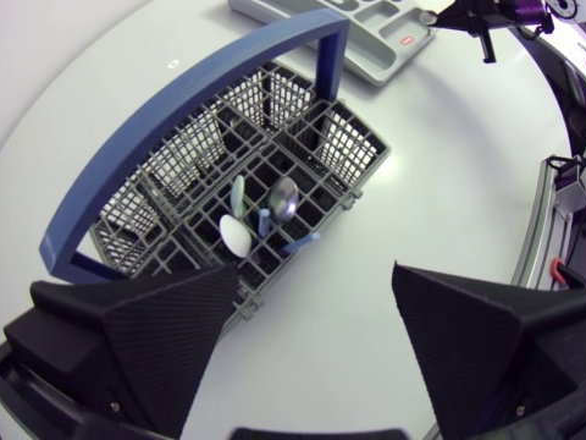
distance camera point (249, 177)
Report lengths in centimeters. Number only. 19.3
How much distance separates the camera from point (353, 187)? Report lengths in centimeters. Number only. 19.4
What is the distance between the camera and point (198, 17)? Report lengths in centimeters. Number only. 40.0
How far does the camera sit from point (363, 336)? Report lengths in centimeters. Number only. 28.0
